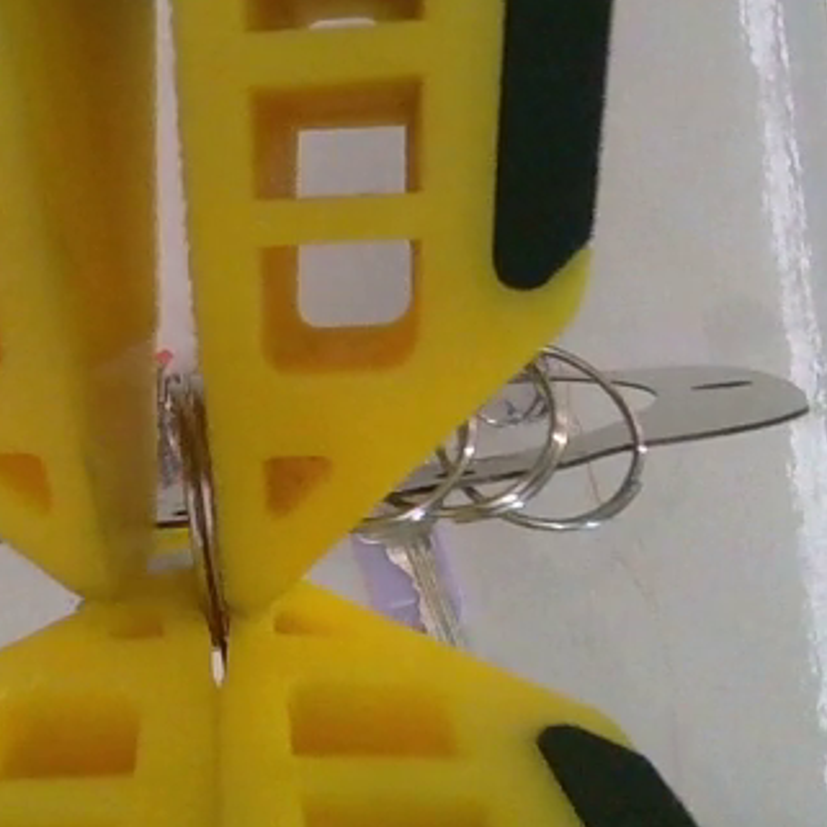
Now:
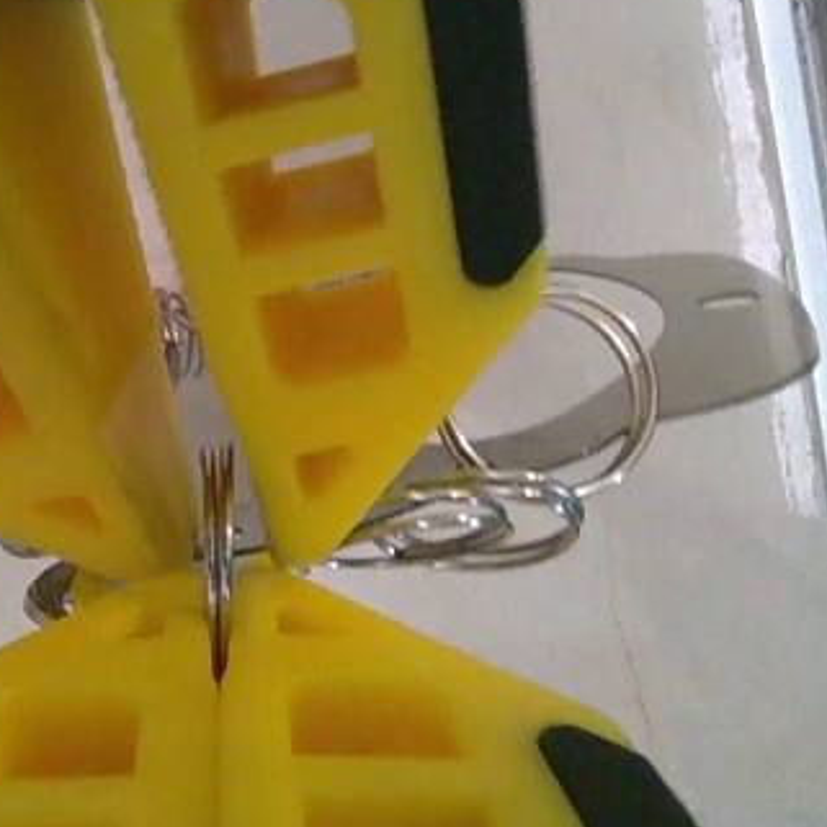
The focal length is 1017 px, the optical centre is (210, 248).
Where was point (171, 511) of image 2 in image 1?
moved
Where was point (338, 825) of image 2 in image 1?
on the gripper
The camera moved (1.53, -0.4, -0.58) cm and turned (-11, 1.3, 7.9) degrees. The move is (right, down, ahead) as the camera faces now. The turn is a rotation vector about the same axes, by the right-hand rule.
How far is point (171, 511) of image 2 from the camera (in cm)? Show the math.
Same point in image 1: it moved, so can't triangulate
Estimated depth ~ 9.7 cm
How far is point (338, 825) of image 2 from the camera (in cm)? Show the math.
Same point in image 1: it moves with the camera, so can't triangulate
Estimated depth ~ 5.9 cm
